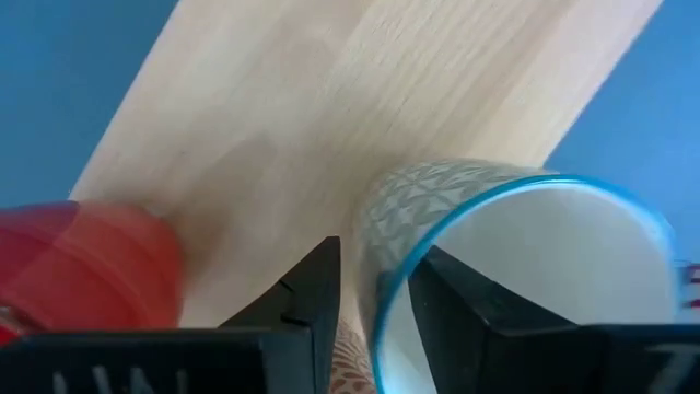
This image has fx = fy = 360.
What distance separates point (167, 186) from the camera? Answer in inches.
6.8in
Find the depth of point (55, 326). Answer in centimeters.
8.0cm
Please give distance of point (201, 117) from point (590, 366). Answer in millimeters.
172mm
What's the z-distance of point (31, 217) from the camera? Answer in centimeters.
11.2cm
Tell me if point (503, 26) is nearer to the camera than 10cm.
no
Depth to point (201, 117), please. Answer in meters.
0.168m
